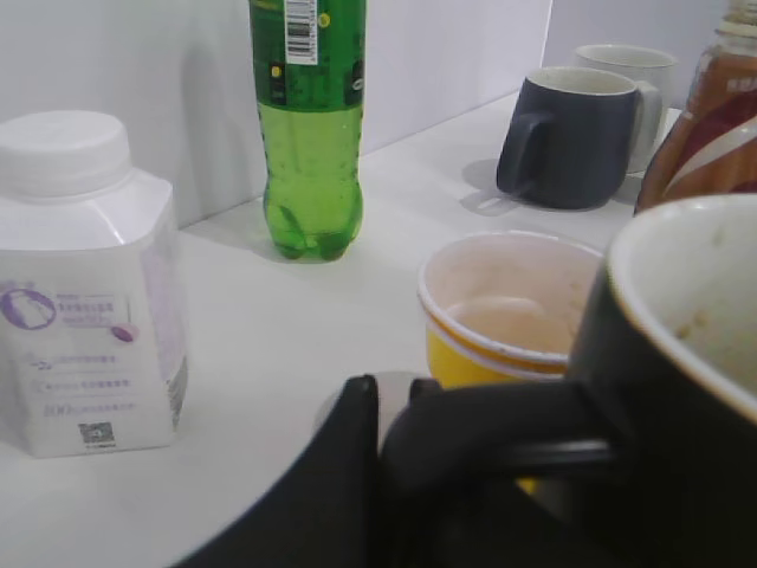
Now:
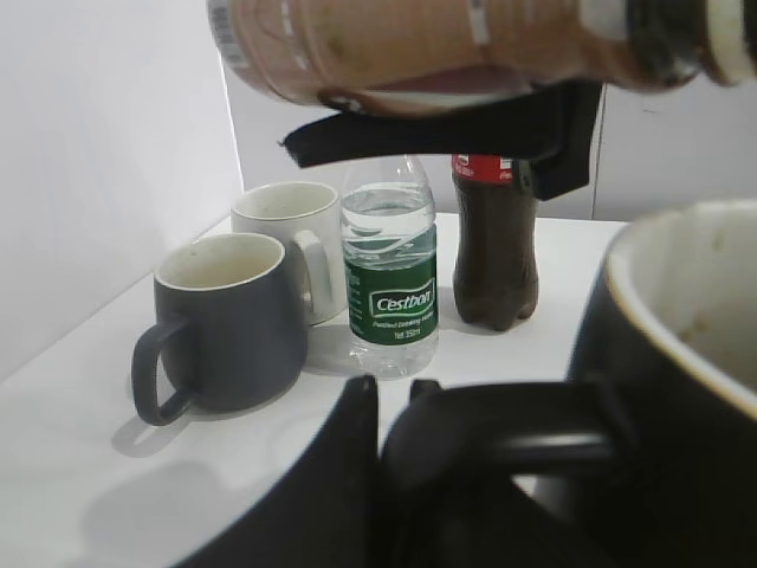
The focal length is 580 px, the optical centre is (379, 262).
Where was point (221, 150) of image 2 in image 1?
[539, 25]
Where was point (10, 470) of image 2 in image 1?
[390, 199]
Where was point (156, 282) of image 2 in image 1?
[528, 82]
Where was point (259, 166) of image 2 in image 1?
[565, 48]
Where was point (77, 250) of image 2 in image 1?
[433, 71]
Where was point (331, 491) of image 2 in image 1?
on the gripper
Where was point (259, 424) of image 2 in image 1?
[576, 220]
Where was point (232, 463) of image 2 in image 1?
[557, 235]
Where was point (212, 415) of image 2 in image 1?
[536, 206]
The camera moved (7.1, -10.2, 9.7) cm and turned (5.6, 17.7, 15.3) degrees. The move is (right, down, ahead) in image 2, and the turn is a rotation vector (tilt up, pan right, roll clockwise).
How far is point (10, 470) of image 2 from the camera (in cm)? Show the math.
Same point in image 1: (390, 199)
Lens distortion: small
Corrected for the turn = (390, 199) rotated by (-5.6, -17.7, -15.3) degrees = (198, 278)
Shift in y = 278 - 470 = -192 px
Pixels from centre = 278 - 262 = 16 px
Depth = (focal length · move down - pixels from centre · move ahead) / shift = (580 · (-10.2) - 16 · 9.7) / (-192) = (-5916 - 155.2) / (-192) = -6071.2 / (-192) = 31.6 cm
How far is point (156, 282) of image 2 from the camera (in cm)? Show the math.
Same point in image 1: (528, 82)
Lens distortion: small
Corrected for the turn = (528, 82) rotated by (-5.6, -17.7, -15.3) degrees = (303, 137)
Shift in x = 303 - 156 = 147 px
Pixels from centre = 303 - 379 = -76 px
Depth = (focal length · move right - pixels from centre · move ahead) / shift = (580 · 7.1 - (-76) · 9.7) / 147 = (4118 - (-737.2)) / 147 = 4855.2 / 147 = 33.0 cm
